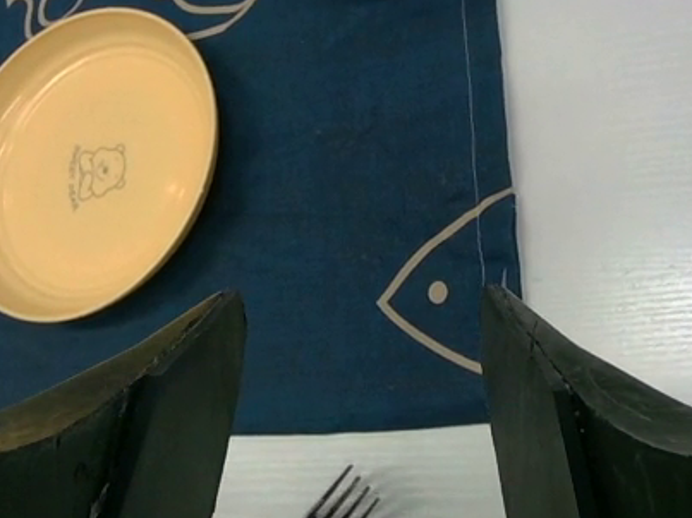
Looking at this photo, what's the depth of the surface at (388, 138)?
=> Somewhere near 36.3 cm.
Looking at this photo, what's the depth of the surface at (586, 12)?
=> Somewhere near 33.7 cm.
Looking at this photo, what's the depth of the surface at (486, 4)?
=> Somewhere near 35.6 cm.
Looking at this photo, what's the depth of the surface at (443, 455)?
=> Somewhere near 32.4 cm.
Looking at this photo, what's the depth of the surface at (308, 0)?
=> Somewhere near 40.1 cm.
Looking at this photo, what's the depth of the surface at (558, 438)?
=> Somewhere near 8.3 cm.
